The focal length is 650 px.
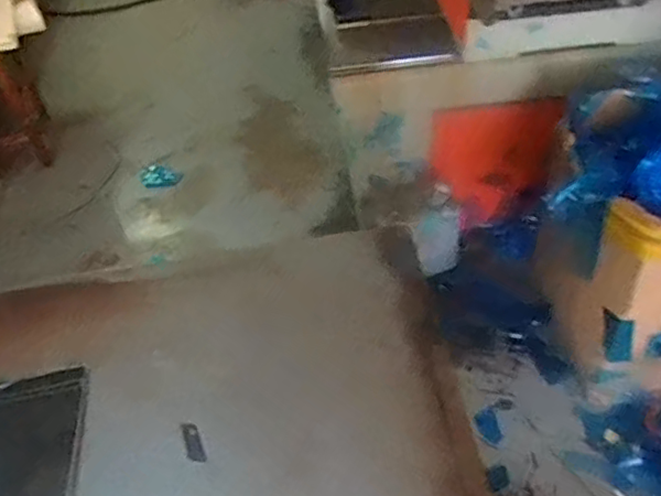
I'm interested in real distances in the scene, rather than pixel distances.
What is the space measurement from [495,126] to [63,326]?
1074 mm

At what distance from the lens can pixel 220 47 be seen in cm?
239.7

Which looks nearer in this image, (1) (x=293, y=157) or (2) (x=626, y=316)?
(2) (x=626, y=316)

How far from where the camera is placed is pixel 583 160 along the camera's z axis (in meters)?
1.180

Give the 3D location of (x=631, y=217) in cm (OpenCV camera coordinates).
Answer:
(51.1, -5.2, 107.1)

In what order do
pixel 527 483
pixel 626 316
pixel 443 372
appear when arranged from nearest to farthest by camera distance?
pixel 443 372 < pixel 626 316 < pixel 527 483

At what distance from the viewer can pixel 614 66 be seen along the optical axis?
1.245 meters

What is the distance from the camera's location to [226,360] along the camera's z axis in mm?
688

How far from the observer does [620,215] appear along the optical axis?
3.546 feet

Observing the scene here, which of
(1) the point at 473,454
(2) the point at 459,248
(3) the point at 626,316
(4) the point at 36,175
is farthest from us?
(4) the point at 36,175

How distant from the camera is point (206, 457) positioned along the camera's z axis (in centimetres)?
62.0

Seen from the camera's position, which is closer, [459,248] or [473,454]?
[473,454]

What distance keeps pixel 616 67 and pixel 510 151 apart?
1.096 ft

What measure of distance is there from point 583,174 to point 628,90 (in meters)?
0.203

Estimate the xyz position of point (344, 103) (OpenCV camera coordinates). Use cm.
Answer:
(3.3, -33.5, 149.7)

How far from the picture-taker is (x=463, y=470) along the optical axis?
1.905ft

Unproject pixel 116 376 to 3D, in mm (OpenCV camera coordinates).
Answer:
(-223, 134, 690)

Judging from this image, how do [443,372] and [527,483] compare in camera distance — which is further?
[527,483]

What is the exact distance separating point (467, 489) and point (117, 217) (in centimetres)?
178.0

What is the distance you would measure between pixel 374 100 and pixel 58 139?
43.81 inches

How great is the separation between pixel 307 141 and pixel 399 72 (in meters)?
0.739

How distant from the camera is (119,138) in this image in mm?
2124

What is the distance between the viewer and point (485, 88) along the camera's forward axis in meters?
1.404
